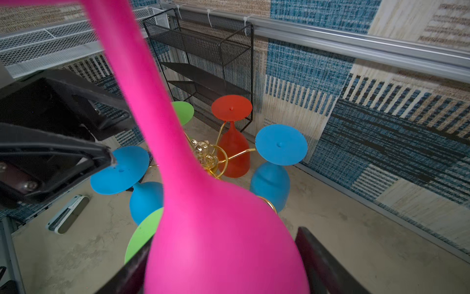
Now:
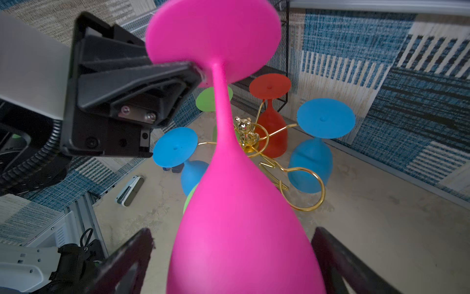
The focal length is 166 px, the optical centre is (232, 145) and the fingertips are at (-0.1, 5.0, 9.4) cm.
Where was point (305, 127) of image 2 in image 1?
[263, 154]
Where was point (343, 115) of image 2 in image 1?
[296, 143]
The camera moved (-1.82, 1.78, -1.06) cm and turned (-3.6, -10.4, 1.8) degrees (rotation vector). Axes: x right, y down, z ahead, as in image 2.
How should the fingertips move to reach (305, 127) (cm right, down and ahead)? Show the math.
Match in image 1: (263, 154)
Lens distortion: small, but non-square pixels can throw off triangulation
Estimated depth ≈ 23.6 cm
Right of the camera ≈ 10.4 cm
Down from the camera ≈ -2.4 cm
From the fingertips = (right, down, depth) − fingertips = (10.4, -2.4, 23.6) − (-0.1, 5.0, 9.4) = (10.5, -7.4, 14.2) cm
Would closing now pinch that exact spot? no
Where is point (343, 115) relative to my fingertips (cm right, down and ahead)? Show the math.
Match in image 1: (296, 143)
Lens distortion: small, but non-square pixels can throw off triangulation
Estimated depth ≈ 23.2 cm
Right of the camera ≈ 15.5 cm
Down from the camera ≈ -3.9 cm
From the fingertips = (right, down, depth) − fingertips = (15.5, -3.9, 23.2) − (-0.1, 5.0, 9.4) = (15.6, -8.9, 13.8) cm
Would closing now pinch that exact spot? no
